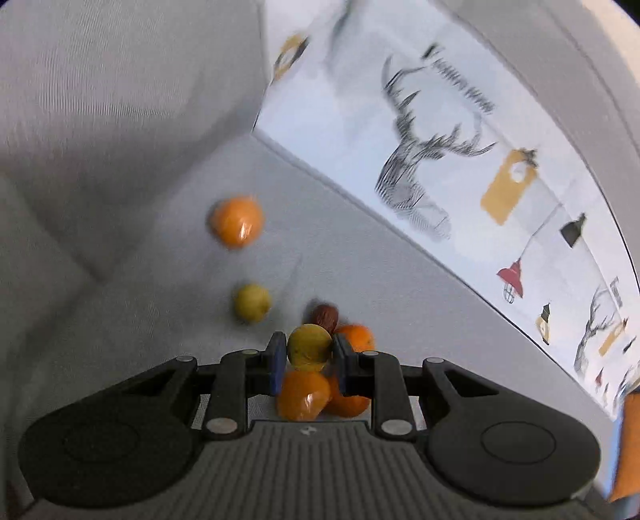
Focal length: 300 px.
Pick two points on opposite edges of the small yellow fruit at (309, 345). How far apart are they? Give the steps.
True size ≈ 2.5 cm
Edges: (308, 371), (310, 324)
Size in pixels = √((310 - 308)² + (371 - 324)²) = 47 px
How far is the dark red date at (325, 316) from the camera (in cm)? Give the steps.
True size ≈ 2.1 cm
Edges: (313, 309), (337, 323)
Size in pixels = √((337 - 313)² + (323 - 309)²) = 28 px
Depth = focal length × true size / size in pixels = 300 × 2.1 / 28 = 22.5 cm
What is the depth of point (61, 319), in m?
0.134
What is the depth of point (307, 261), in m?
0.259
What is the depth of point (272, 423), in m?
0.061
